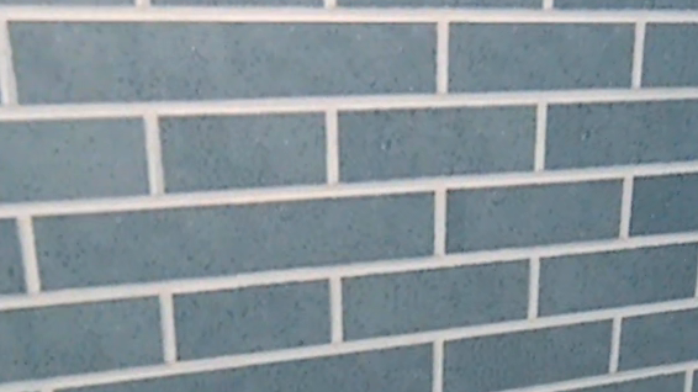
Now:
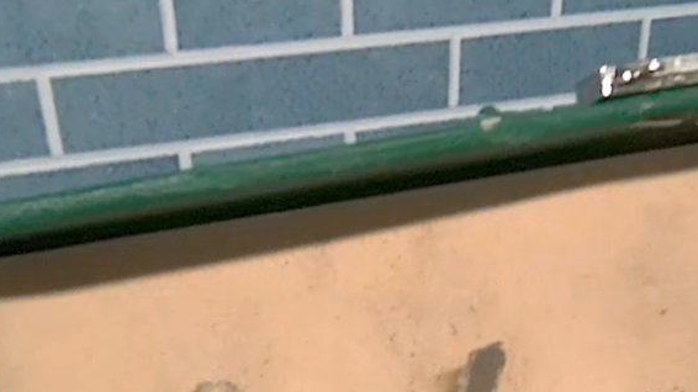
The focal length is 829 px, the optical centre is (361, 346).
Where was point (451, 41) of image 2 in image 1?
[434, 343]
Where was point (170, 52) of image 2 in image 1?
[169, 363]
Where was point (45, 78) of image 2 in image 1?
[48, 390]
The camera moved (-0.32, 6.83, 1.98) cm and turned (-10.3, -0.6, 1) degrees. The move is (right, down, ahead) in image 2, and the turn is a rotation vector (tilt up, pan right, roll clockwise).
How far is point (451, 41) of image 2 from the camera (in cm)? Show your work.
Match in image 1: (434, 343)
Lens distortion: small, but non-square pixels can throw off triangulation
Estimated depth ≈ 46.2 cm
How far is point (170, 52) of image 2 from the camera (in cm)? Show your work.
Match in image 1: (169, 363)
Lens distortion: small, but non-square pixels can throw off triangulation
Estimated depth ≈ 40.9 cm
